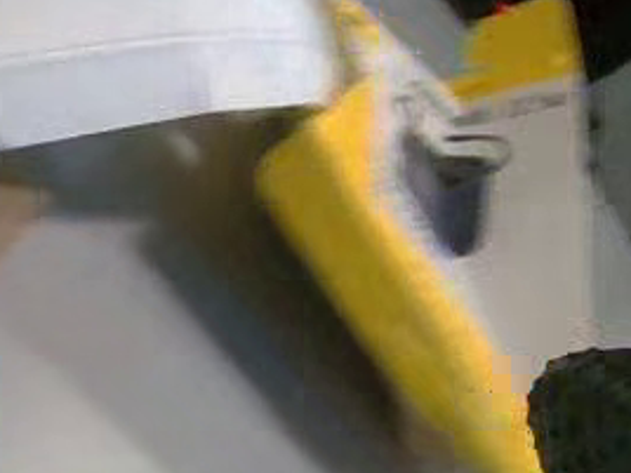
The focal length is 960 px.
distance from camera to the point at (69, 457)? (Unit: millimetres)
~129 mm
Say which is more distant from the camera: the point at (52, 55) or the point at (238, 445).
the point at (238, 445)
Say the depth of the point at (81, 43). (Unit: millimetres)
~138 mm
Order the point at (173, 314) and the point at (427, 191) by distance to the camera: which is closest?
the point at (173, 314)
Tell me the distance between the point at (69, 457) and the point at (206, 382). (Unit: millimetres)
~42 mm
